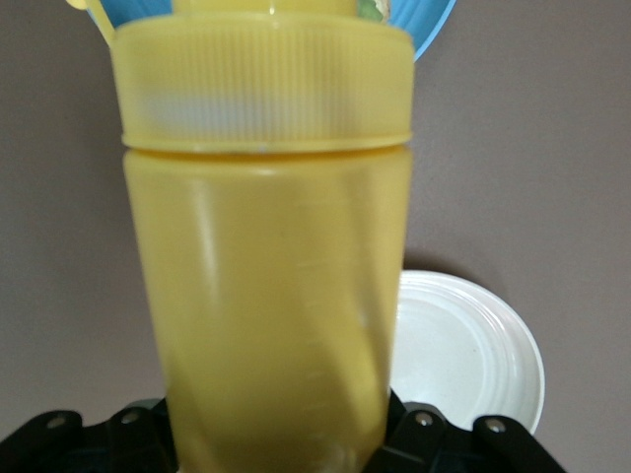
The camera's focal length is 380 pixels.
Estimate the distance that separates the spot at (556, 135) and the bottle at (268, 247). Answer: It comes to 24.0 centimeters.
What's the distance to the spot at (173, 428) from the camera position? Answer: Its depth is about 10.2 centimeters.
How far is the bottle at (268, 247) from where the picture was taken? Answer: Maybe 6.5 centimeters.
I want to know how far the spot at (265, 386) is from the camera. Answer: Around 7.6 centimeters.
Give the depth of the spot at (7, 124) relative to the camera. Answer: I'd estimate 21.7 centimeters.
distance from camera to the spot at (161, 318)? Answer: Approximately 7.9 centimeters.
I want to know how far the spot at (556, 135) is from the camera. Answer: 23.5 centimeters or so.
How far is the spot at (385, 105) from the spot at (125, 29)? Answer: 4.6 centimeters
